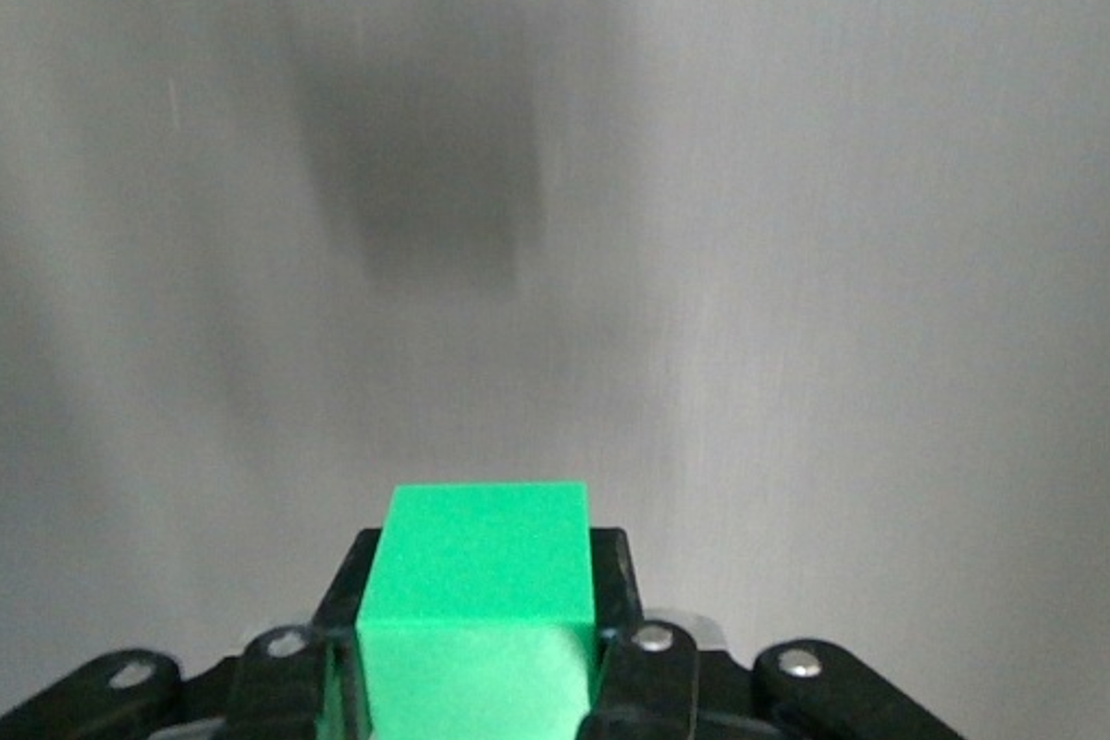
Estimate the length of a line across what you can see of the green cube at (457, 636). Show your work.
Real size ≈ 3.3 cm
Opposite edges: (360, 639), (593, 633)
Apparent size = sqrt((593 - 360)^2 + (639 - 633)^2) = 233 px
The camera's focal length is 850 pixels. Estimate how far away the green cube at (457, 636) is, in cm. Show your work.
Distance = focal length * real size / apparent size = 850 * 3.3 / 233 = 12.0 cm
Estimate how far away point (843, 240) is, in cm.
19.9
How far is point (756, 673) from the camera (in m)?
0.114
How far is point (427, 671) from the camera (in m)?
0.120
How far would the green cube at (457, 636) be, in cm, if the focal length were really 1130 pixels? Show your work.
Distance = focal length * real size / apparent size = 1130 * 3.3 / 233 = 16.0 cm
